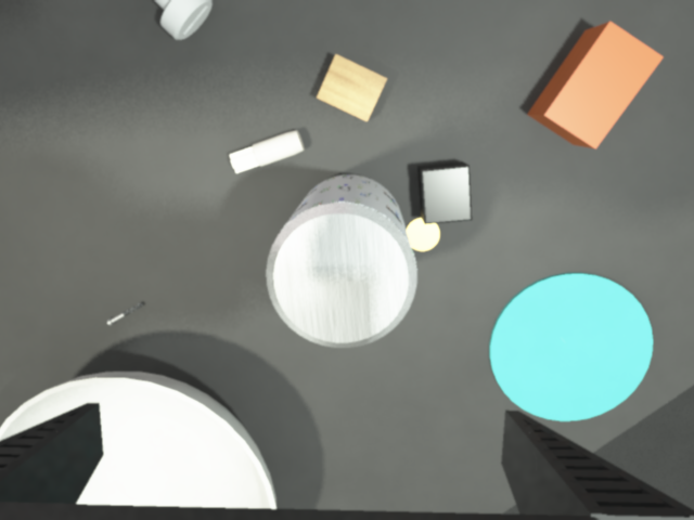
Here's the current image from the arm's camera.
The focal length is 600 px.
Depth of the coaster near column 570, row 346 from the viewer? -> ~387 mm
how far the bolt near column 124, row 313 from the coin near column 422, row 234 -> ~202 mm
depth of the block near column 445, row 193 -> ~344 mm
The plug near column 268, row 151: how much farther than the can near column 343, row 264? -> ~96 mm
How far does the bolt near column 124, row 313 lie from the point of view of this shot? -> ~393 mm
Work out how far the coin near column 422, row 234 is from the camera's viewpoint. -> ~375 mm
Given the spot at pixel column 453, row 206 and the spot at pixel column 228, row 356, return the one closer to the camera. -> the spot at pixel column 453, row 206
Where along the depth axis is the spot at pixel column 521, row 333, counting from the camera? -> ~386 mm
